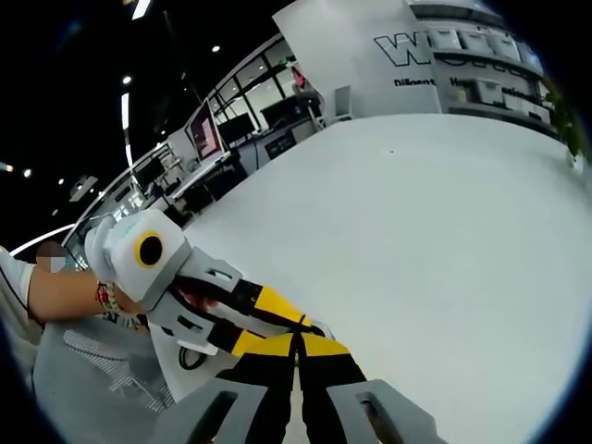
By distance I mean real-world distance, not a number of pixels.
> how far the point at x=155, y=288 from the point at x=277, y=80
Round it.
Best guess: 404 cm.
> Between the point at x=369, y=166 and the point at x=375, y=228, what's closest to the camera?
The point at x=375, y=228, by the look of it.
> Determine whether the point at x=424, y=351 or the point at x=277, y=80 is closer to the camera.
That's the point at x=424, y=351.
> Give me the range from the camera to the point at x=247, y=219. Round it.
That's 39 cm.
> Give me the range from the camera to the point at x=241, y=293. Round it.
I'd say 15 cm.
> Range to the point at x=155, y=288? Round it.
Somewhere near 12 cm.
